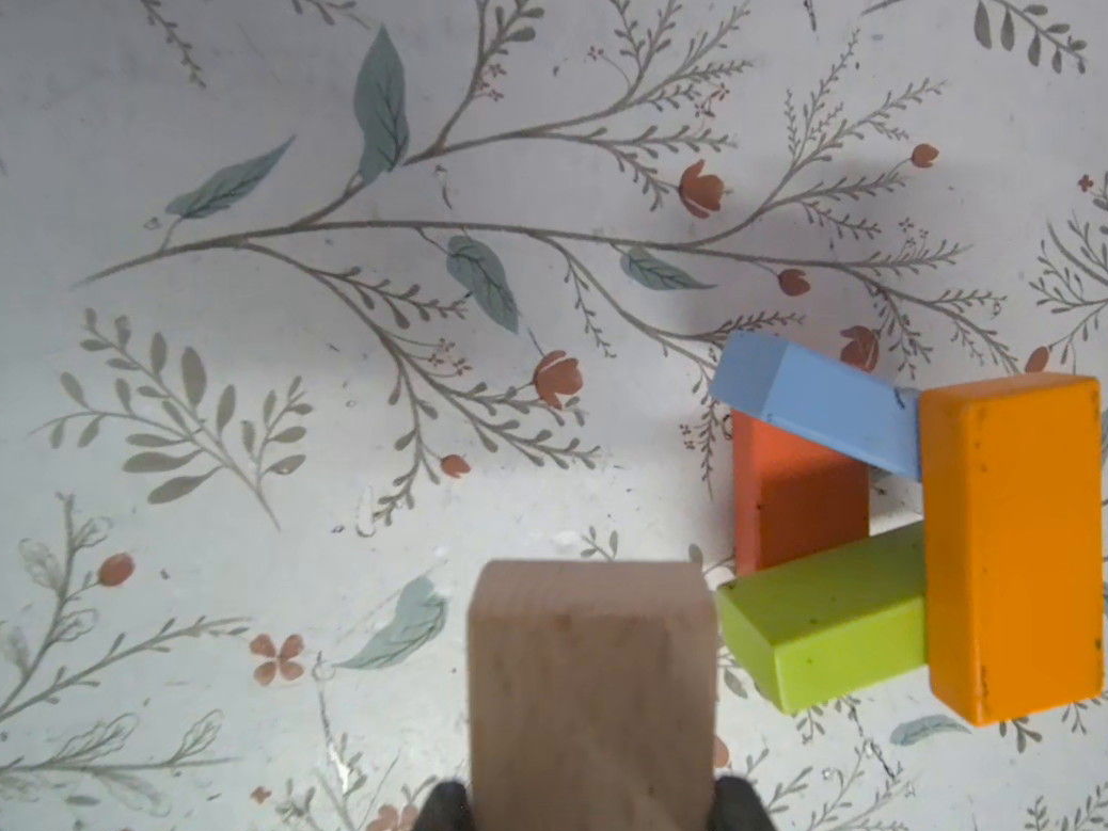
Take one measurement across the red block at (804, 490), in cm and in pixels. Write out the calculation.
Physical span ≈ 3.2 cm
Opposite edges: (734, 493), (869, 489)
Span in pixels = √((869 - 734)² + (493 - 489)²) = 135 px
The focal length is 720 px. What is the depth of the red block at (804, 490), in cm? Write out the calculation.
Depth = focal length × physical span / span in pixels = 720 × 3.2 / 135 = 17.1 cm
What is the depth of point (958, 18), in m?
0.176
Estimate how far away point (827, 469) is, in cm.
16.9
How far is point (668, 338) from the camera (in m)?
0.173
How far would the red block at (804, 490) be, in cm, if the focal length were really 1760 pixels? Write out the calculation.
Depth = focal length × physical span / span in pixels = 1760 × 3.2 / 135 = 41.7 cm
